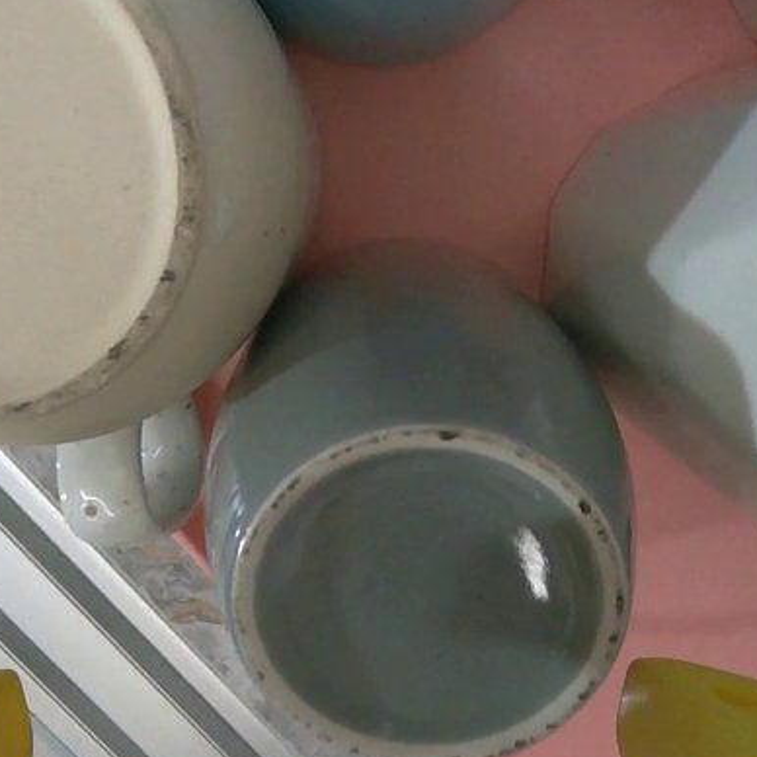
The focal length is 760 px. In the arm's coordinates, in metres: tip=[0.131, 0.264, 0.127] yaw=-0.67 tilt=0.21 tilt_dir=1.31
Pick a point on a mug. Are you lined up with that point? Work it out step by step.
Mug: pixel (420, 480)
Going straight down, the gripper lands at: (330, 653)
Offset right in the image ≈ 0.011 m
Offset up in the image ≈ 0.025 m
Image right, in the arm's axes = (cos(yaw), sin(yaw)) = (cos(-0.67), sin(-0.67)) = (0.784, -0.621)
Image up, in the arm's axes = (-sin(yaw), cos(yaw)) = (0.621, 0.784)
Move = offset right × image right + offset up × image up = 0.011 × (0.784, -0.621) + 0.025 × (0.621, 0.784) = (0.024, 0.013) m
Target = tip + move = (0.131, 0.264) + (0.024, 0.013) = (0.155, 0.277) m
Length of the move = √(0.024² + 0.013²) = 0.027 m
Lined up (within 0.02 m)? 0.027 ≥ 0.02, so no
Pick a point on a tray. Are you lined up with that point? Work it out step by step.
Tray: pixel (455, 149)
Going straight down, the gripper lands at: (330, 653)
Offset right in the image ≈ 0.023 m
Offset up in the image ≈ 0.072 m
Image right, in the arm's axes = (cos(yaw), sin(yaw)) = (cos(-0.67), sin(-0.67)) = (0.784, -0.621)
Image up, in the arm's axes = (-sin(yaw), cos(yaw)) = (0.621, 0.784)
Move = offset right × image right + offset up × image up = 0.023 × (0.784, -0.621) + 0.072 × (0.621, 0.784) = (0.063, 0.042) m
Target = tip + move = (0.131, 0.264) + (0.063, 0.042) = (0.194, 0.306) m
Length of the move = √(0.063² + 0.042²) = 0.076 m
Lined up (within 0.02 m)? 0.076 ≥ 0.02, so no
